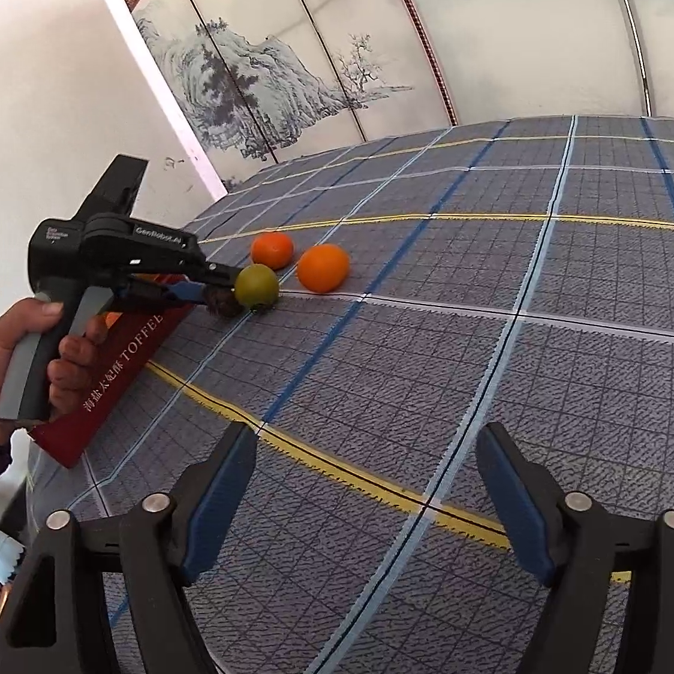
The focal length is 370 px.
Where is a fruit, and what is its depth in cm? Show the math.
Position in the image: (257, 286)
Opposite edges: (256, 264), (256, 309)
Apparent span = 309 − 264 = 45 px
Physical span ≈ 3.5 cm
Distance = focal length × physical span / apparent span = 370 × 3.5 / 45 = 28.8 cm
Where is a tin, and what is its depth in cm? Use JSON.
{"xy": [128, 358], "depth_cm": 29.7}
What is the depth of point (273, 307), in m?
0.289
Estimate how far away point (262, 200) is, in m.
0.592
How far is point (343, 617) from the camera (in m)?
0.105
